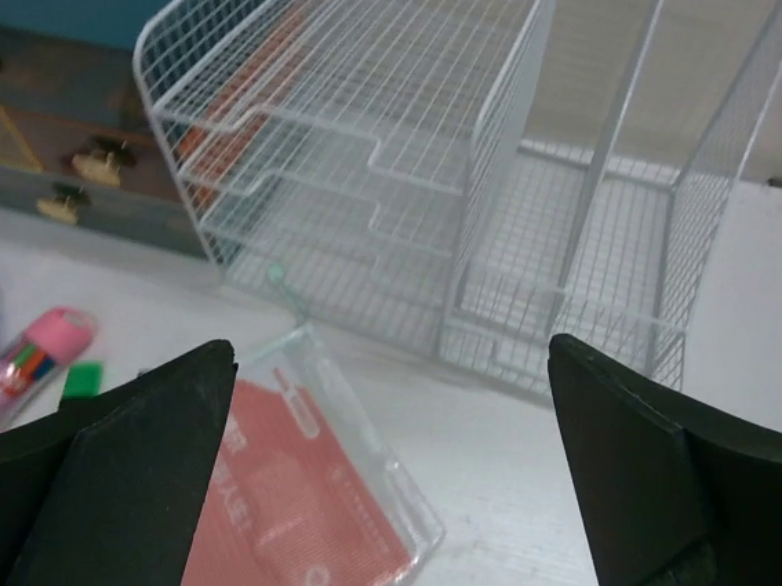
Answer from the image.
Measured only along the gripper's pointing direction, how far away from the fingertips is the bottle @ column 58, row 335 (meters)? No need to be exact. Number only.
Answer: 0.17
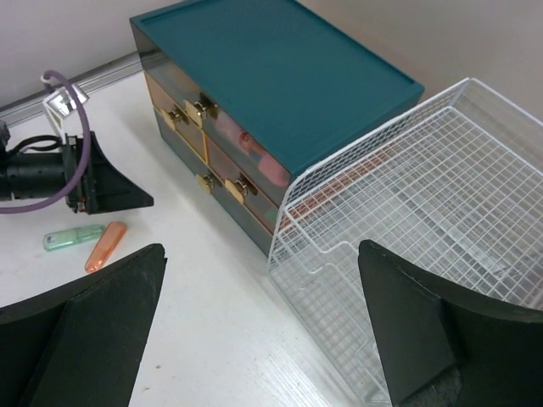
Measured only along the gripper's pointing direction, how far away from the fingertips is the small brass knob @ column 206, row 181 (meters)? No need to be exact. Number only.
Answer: 0.29
